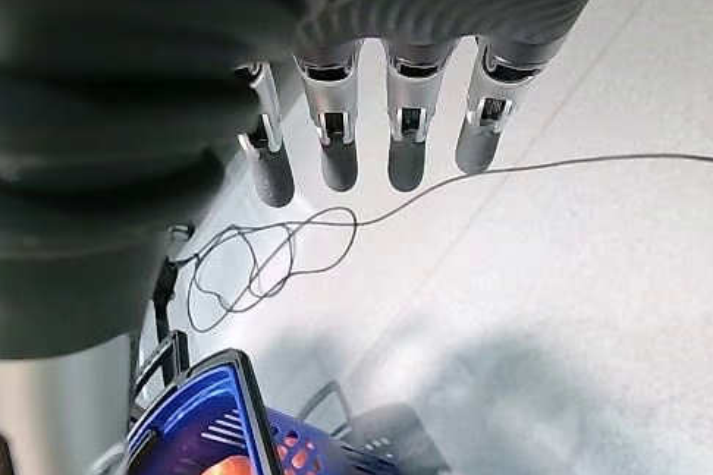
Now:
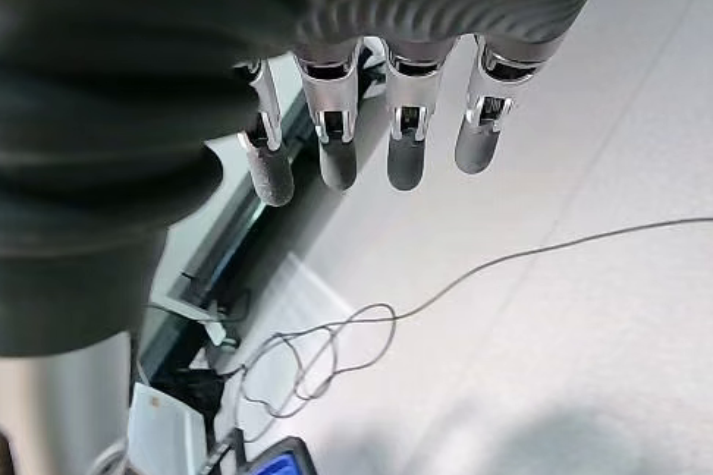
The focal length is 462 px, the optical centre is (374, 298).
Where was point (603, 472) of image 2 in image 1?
[538, 396]
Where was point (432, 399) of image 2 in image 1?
[385, 311]
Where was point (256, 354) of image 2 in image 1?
[210, 244]
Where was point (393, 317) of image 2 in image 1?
[355, 223]
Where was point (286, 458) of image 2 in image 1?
[227, 369]
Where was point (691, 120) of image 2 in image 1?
[698, 42]
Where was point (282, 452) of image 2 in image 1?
[223, 363]
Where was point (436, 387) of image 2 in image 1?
[391, 300]
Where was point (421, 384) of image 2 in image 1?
[377, 295]
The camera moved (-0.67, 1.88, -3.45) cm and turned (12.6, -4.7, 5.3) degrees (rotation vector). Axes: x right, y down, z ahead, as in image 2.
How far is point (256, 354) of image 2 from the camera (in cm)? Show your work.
Match in image 1: (210, 244)
Lens distortion: small
With the camera's turn undone = (210, 244) rotated by (-12.6, 4.7, -5.3) degrees = (252, 359)
Shift in y = 359 - 354 = 5 px, too small to triangulate
Depth: about 176.7 cm
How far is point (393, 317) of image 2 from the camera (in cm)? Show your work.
Match in image 1: (355, 223)
Lens distortion: small
With the camera's turn undone = (355, 223) rotated by (-12.6, 4.7, -5.3) degrees = (391, 325)
Shift in y = 325 - 317 = 8 px, too small to triangulate
Depth: about 118.0 cm
